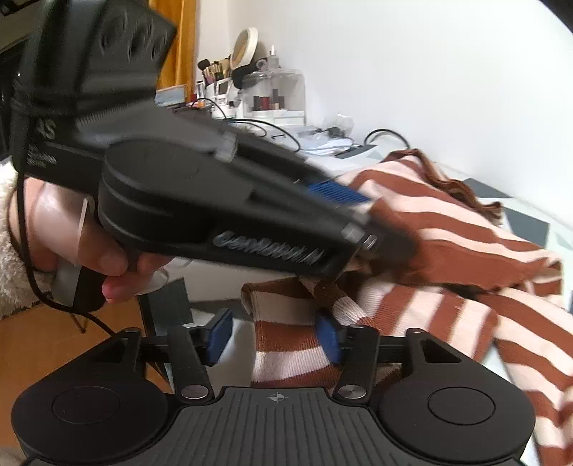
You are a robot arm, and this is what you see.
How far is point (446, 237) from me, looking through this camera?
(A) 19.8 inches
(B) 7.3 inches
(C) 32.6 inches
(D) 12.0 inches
(B) 7.3 inches
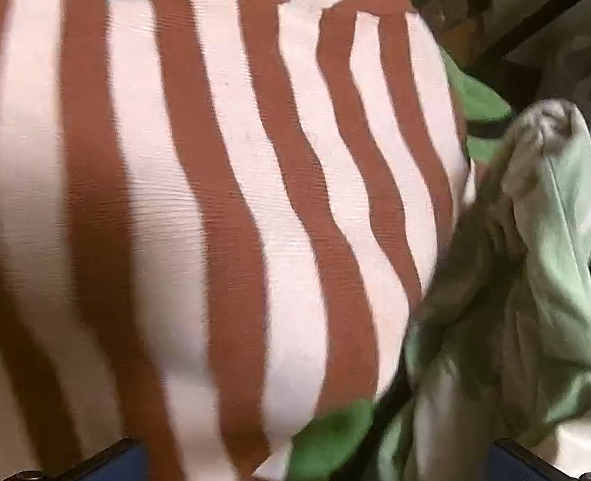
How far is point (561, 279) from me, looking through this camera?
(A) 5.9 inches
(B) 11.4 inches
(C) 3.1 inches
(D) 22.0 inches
(A) 5.9 inches
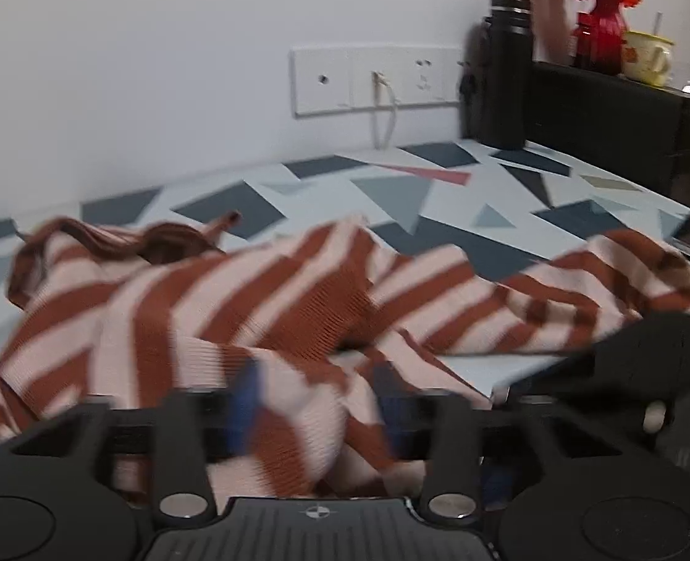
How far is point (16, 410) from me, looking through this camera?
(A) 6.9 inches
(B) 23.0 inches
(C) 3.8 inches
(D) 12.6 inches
(A) 6.9 inches
